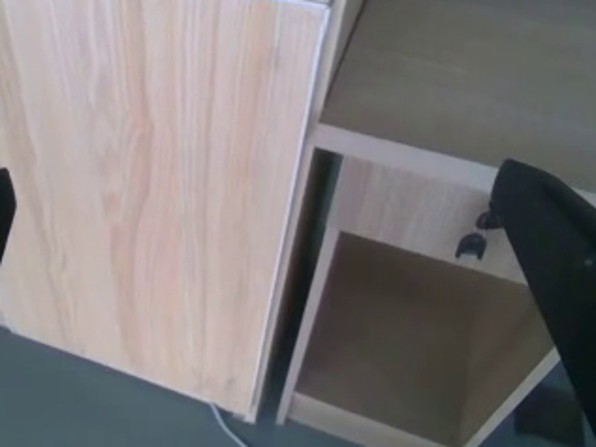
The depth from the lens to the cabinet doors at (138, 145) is 25.1 inches.
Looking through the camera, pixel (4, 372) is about 42.8 inches away.
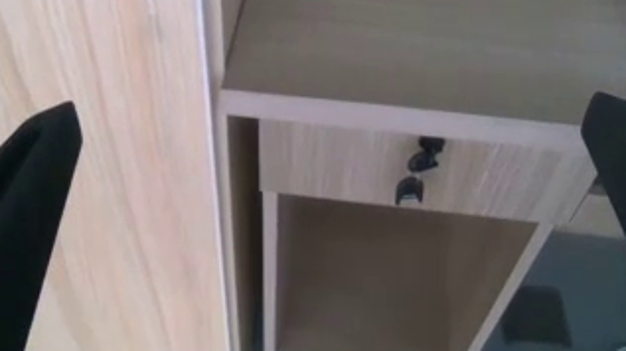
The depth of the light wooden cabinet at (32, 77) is 20.6 inches.
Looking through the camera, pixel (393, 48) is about 21.9 inches away.
